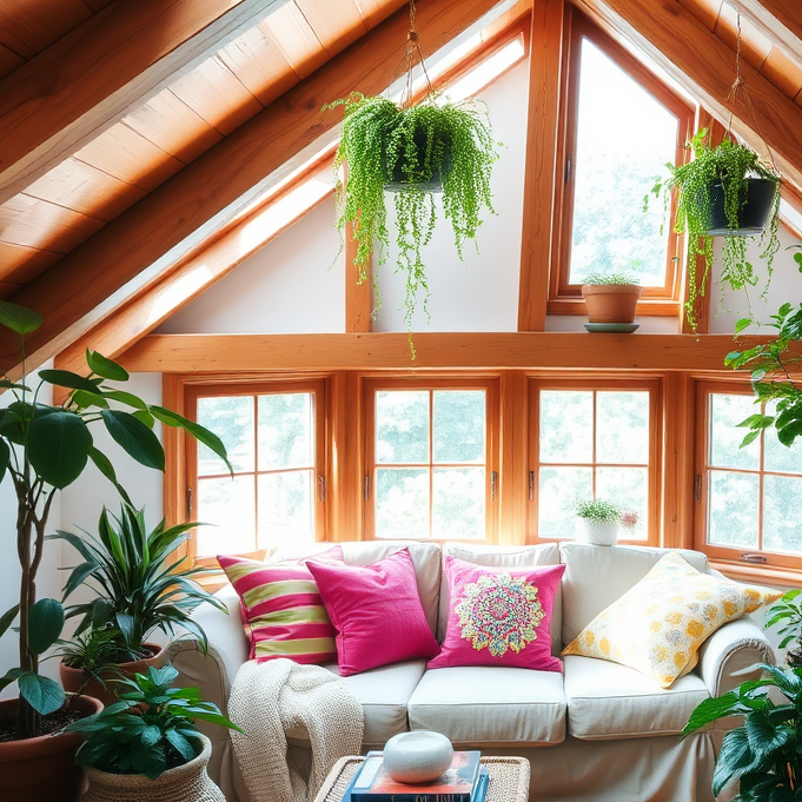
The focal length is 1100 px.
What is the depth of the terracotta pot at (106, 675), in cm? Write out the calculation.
Opposite edges: (60, 679), (162, 663)
Physical size ≈ 31.1 cm
Size in the image = √((162 - 60)² + (679 - 663)²) = 103 px
Distance from the camera = focal length × physical size / size in the image = 1100 × 31.1 / 103 = 332.1 cm
